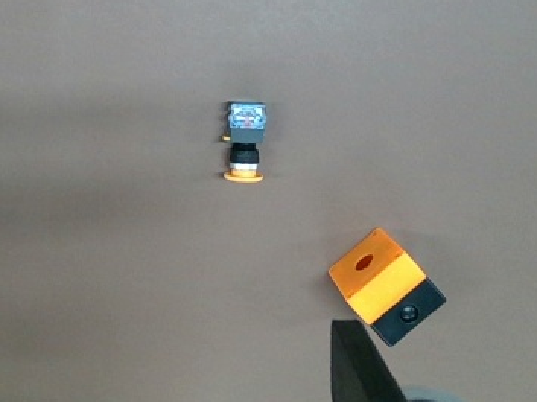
Relative to the camera, the orange block sits at a depth of 54.8 cm.
The lateral shift required before the jaws line up with the orange block is 18.3 cm to the right.
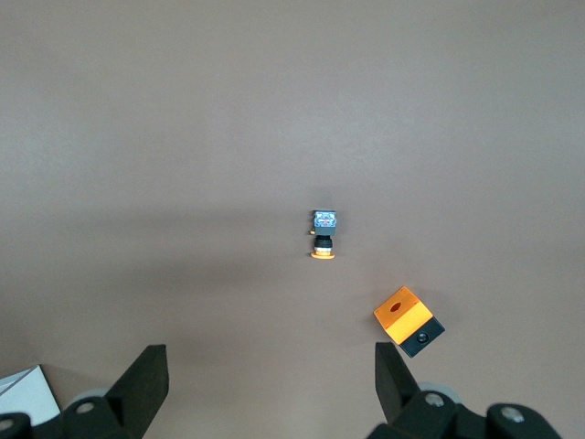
Relative to the camera, the orange block sits at a depth of 54.7 cm.
The lateral shift required before the jaws line up with the orange block is 18.3 cm to the right.
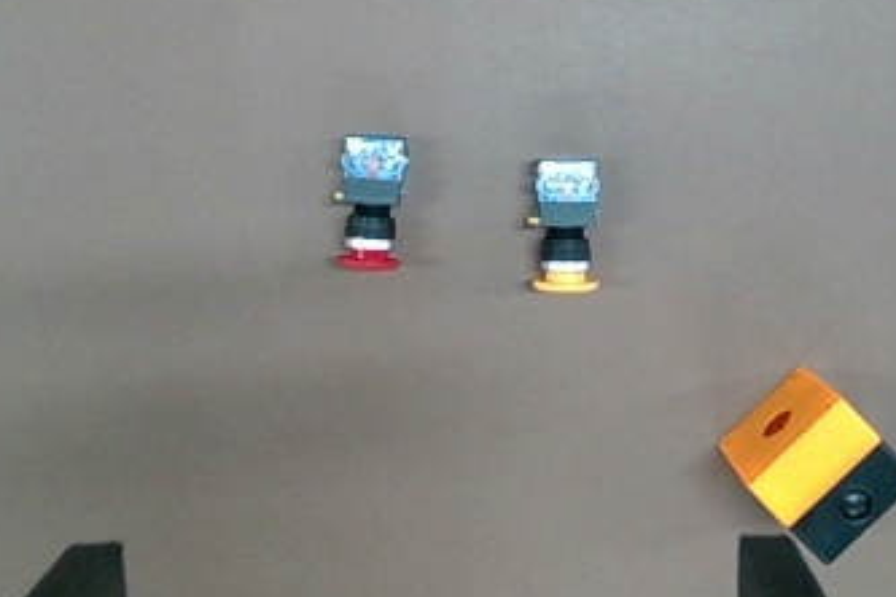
Relative to the camera, the orange block sits at a depth of 56.6 cm.
The lateral shift required before the jaws line up with the orange block is 17.9 cm to the right.
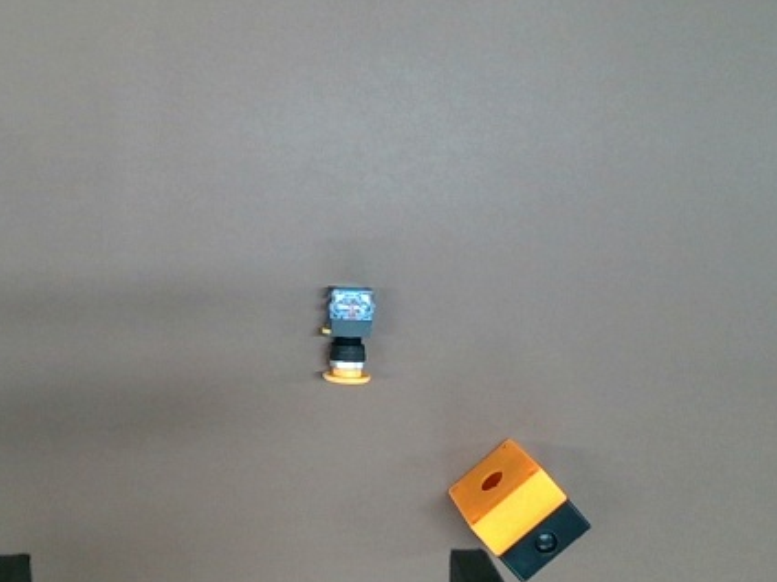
Relative to the camera, the orange block sits at a depth of 54.8 cm.
The lateral shift required before the jaws line up with the orange block is 18.3 cm to the right.
